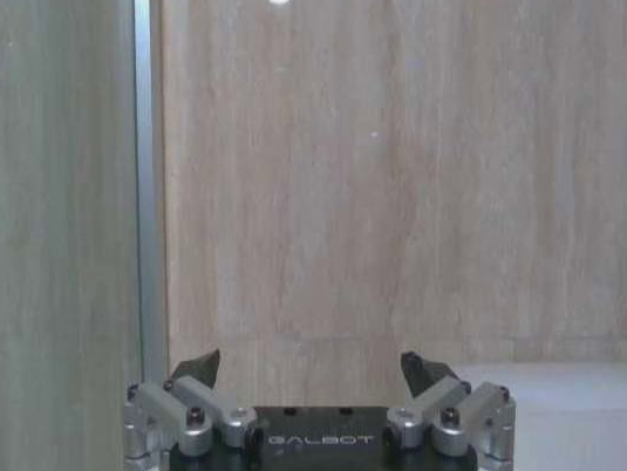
Prompt: How far is point (x=469, y=15) from me, looking through this camera?
A: 102.5 inches
B: 23.2 inches
C: 215.3 inches
D: 48.8 inches
Response: B

Prompt: How far is point (x=520, y=70) from me, looking through this camera?
A: 49.2 inches
B: 23.7 inches
Response: B

Prompt: How far is point (x=355, y=0) from me, looking through this camera?
A: 13.4 inches
B: 39.4 inches
C: 23.0 inches
D: 7.8 inches
Response: C

